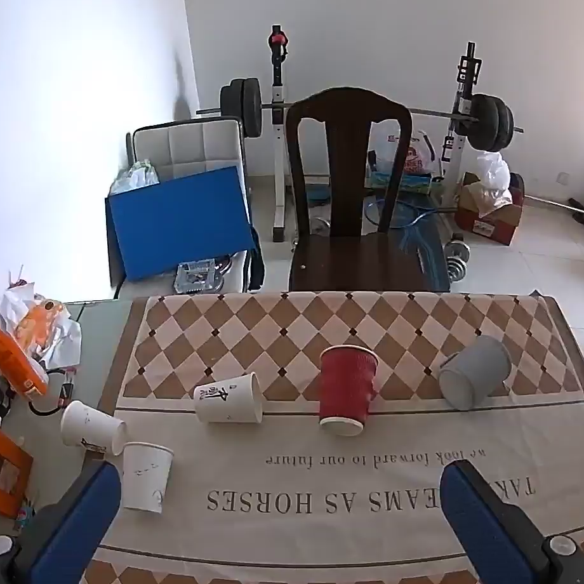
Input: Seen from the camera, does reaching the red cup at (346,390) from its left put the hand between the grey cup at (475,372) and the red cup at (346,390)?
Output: No.
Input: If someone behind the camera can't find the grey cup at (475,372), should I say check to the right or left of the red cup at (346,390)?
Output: Right.
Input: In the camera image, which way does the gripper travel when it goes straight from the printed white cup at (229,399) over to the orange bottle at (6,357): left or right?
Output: Left.
